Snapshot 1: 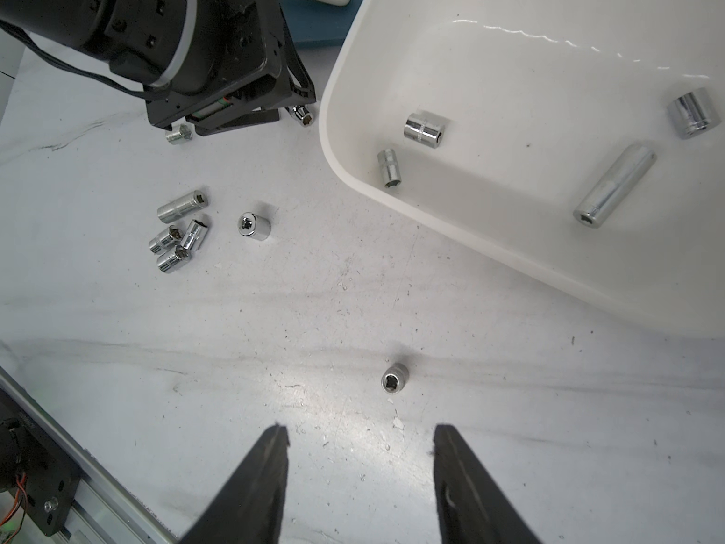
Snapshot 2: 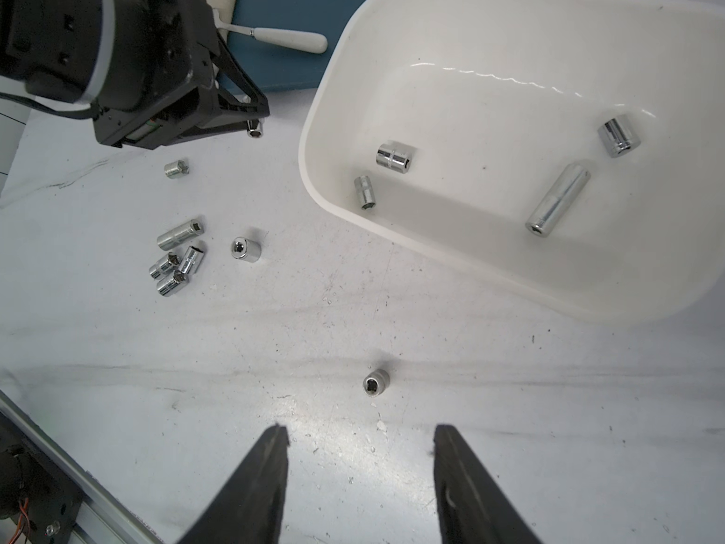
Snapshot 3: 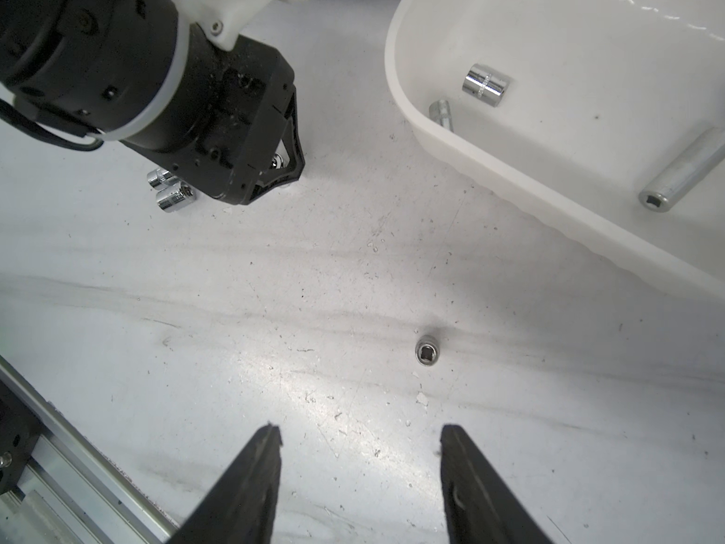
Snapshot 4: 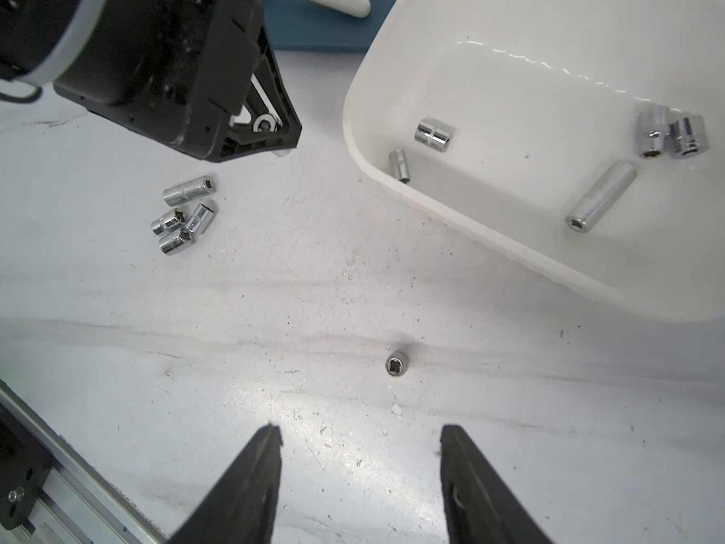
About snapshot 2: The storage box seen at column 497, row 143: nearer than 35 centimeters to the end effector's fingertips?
Yes
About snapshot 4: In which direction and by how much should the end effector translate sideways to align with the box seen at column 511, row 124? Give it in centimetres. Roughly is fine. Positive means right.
12
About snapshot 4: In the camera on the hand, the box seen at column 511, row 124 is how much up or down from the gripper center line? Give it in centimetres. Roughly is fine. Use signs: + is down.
-7
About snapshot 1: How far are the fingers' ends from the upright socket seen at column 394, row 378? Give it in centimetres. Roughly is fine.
12
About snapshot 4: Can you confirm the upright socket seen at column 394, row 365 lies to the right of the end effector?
Yes
